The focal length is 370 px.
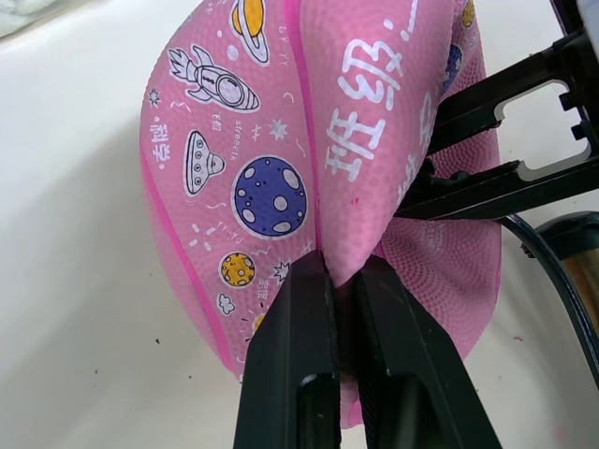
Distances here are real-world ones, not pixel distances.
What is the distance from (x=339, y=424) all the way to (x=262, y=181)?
79 millimetres

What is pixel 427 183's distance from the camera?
0.132m

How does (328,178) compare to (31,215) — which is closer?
(328,178)

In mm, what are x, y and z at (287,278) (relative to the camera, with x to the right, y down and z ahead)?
(-3, 11, 76)

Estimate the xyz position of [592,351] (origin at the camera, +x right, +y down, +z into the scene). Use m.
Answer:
(0.144, 0.063, 0.178)

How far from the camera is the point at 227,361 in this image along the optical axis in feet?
0.437

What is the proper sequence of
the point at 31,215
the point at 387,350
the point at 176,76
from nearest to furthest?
1. the point at 387,350
2. the point at 176,76
3. the point at 31,215

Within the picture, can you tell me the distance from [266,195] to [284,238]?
0.015m

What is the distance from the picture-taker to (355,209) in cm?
7.2

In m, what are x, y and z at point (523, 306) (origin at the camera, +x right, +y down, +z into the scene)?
(0.128, 0.047, 0.208)

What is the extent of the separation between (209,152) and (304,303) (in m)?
0.077

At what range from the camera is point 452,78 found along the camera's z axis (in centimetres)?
13.6

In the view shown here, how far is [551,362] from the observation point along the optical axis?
19.6 cm

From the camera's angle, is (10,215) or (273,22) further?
(10,215)

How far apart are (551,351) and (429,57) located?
0.196 m

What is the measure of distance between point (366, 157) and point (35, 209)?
0.253 m

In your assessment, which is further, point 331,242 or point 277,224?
point 277,224

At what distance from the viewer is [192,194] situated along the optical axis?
129 mm

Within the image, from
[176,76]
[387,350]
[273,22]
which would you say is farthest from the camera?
[176,76]

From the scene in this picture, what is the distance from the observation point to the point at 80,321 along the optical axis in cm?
21.2

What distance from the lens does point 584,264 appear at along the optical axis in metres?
0.194

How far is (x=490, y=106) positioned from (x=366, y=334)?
3.88 inches

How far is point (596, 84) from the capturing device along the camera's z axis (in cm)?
10.3
